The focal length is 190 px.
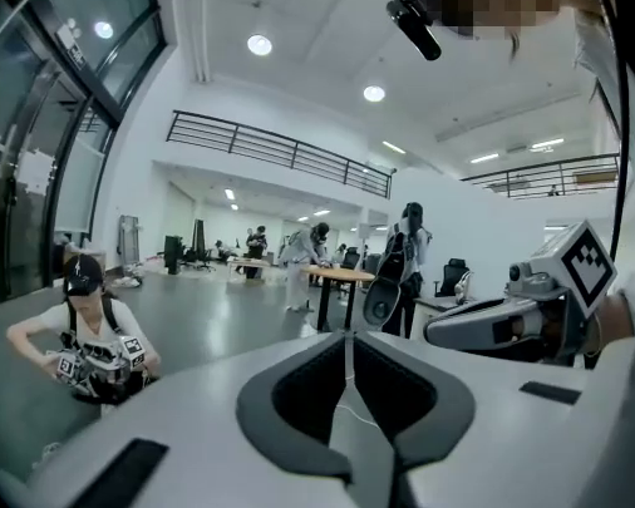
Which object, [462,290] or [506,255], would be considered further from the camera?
[506,255]

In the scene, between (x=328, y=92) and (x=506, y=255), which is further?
(x=328, y=92)

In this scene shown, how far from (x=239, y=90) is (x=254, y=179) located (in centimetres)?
263.4

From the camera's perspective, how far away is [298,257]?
9.143 ft

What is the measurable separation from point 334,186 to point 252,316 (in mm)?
3699

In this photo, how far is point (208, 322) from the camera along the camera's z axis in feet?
6.95

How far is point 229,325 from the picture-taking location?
215.4 centimetres

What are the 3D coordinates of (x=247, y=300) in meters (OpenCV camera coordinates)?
(-1.222, 0.812, 3.270)

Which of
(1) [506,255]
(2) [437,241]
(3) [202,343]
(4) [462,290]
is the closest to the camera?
(4) [462,290]

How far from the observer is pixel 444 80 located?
3.16 meters

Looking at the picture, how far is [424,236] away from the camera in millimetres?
1580

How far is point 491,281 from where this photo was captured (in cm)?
255.7

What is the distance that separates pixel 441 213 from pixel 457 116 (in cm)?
398.1

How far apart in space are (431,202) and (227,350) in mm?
4583

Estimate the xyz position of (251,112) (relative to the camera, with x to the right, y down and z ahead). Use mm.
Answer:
(-1796, -3546, 4064)

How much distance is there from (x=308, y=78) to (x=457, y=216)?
17.796 ft

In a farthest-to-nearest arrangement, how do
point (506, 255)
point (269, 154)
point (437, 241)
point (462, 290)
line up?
1. point (269, 154)
2. point (437, 241)
3. point (506, 255)
4. point (462, 290)

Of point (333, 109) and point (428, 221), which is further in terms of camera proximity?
point (333, 109)

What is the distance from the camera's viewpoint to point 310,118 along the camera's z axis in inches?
185.72

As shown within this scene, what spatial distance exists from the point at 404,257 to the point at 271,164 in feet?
12.88

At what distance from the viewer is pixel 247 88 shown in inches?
156.03

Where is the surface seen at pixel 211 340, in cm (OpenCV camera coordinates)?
(-106.7, 86.0, 174.2)

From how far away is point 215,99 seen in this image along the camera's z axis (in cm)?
368.7
